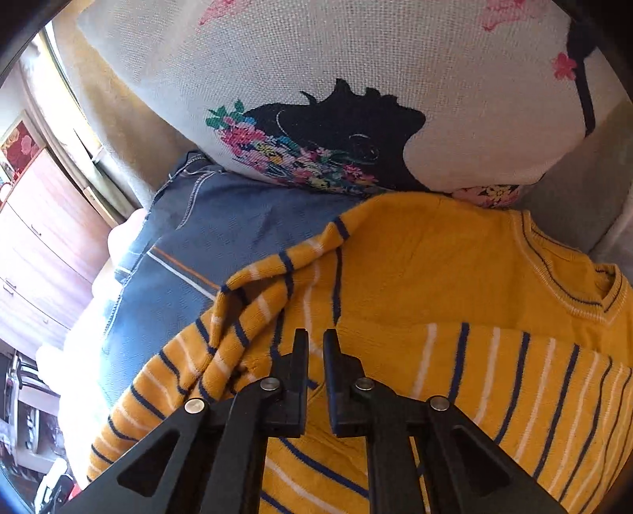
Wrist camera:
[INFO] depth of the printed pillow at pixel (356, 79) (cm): 8.1
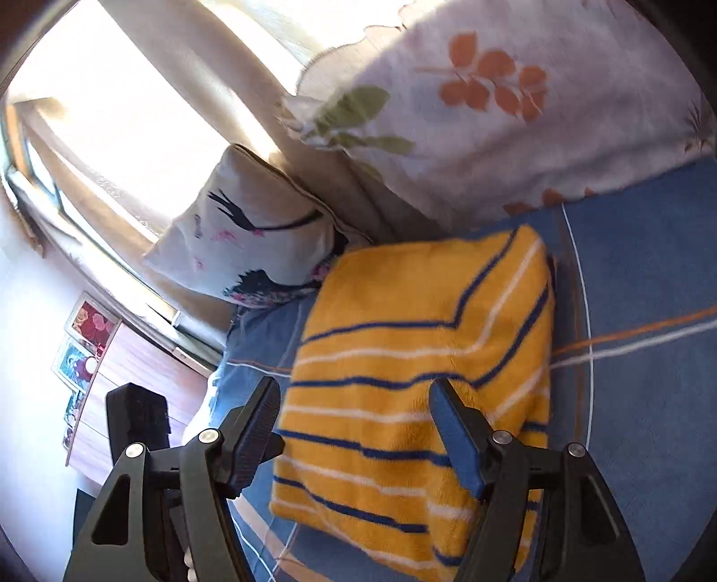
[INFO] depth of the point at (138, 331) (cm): 146.5
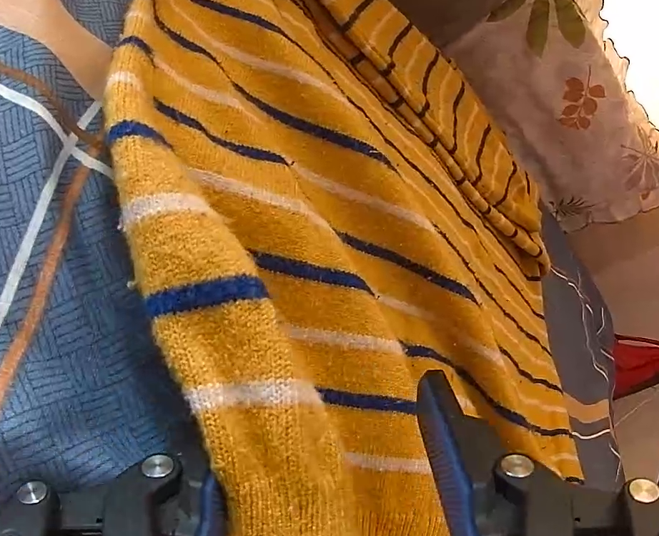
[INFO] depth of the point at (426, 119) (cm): 30.6
